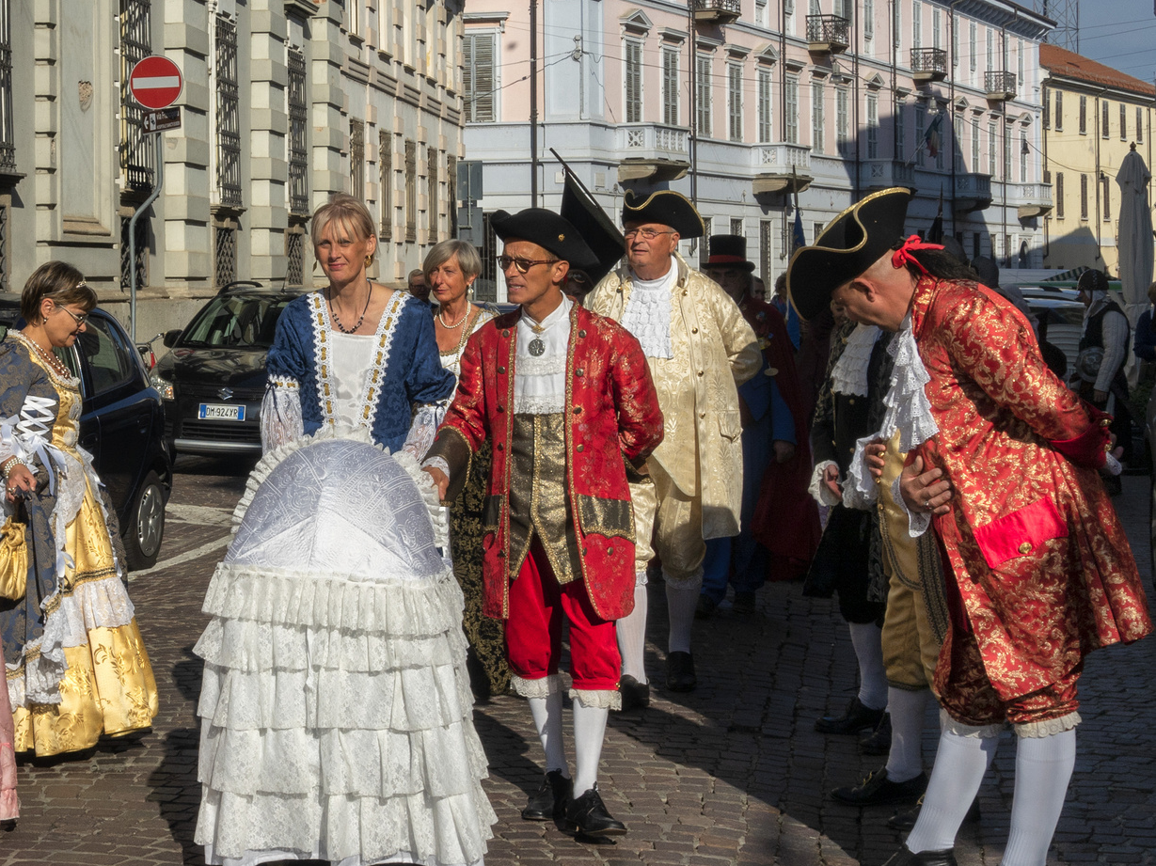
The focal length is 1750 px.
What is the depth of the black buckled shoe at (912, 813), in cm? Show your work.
Edge pixels: (888, 819), (980, 808)
Physical span across the line of sight ≈ 29.7 cm
Span in the image = √((980 − 888)² + (819 − 808)²) = 93 px
Distance = focal length × physical span ÷ span in the image = 1750 × 29.7 ÷ 93 = 558.9 cm
